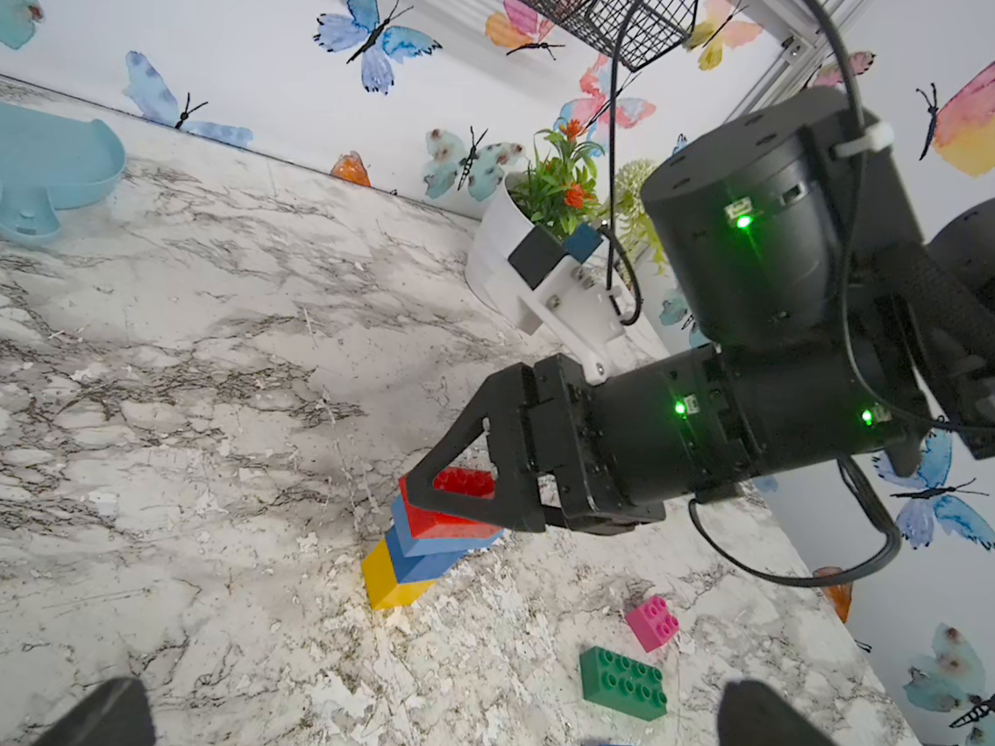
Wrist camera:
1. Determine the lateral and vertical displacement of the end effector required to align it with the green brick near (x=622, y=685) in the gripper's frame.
Right by 142 mm, then down by 298 mm.
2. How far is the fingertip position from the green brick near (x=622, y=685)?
400 mm.
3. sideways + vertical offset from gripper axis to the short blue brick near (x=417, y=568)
Left by 6 mm, then down by 162 mm.
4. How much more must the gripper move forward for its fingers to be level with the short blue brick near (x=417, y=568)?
193 mm.
